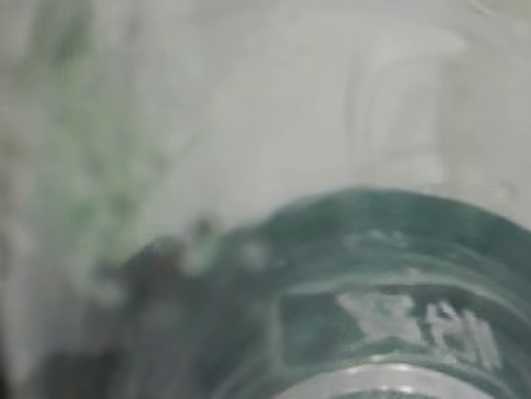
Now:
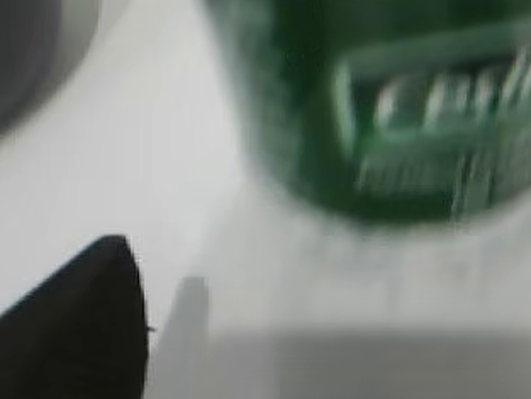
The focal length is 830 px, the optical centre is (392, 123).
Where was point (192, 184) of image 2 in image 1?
out of view
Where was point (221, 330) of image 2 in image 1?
out of view
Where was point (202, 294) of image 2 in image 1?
out of view
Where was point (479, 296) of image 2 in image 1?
out of view
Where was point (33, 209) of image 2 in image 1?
out of view
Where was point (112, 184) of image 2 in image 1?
out of view
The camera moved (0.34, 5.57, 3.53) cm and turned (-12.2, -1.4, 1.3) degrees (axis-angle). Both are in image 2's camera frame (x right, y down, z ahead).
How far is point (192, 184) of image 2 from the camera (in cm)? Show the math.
In image 1: out of view, so can't triangulate
Depth by eye ≈ 15.1 cm
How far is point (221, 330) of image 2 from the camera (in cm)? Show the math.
In image 1: out of view, so can't triangulate
Depth by eye ≈ 13.4 cm
